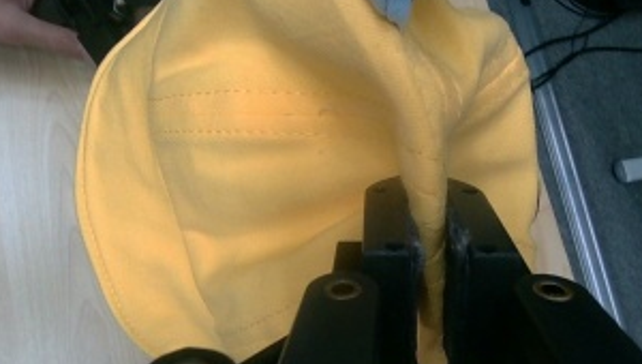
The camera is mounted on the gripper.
- I need the actual distance from the spot at [574, 221] to the yellow hat at [274, 133], not the on-screen one. Give it in metres.
- 1.360 metres.
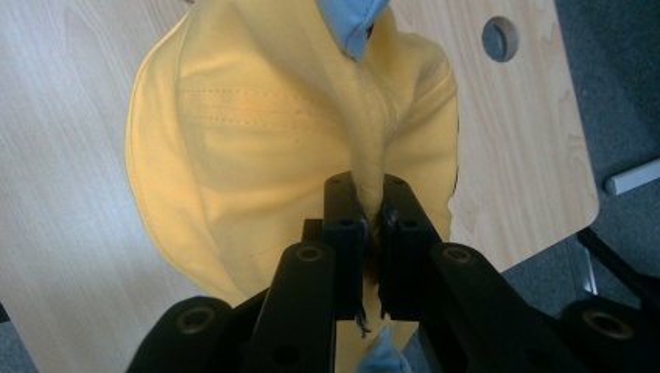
- I need the actual distance from the yellow hat at [257, 156] to the spot at [424, 244], not the on-screen one. Give it in metres.
- 0.086 metres.
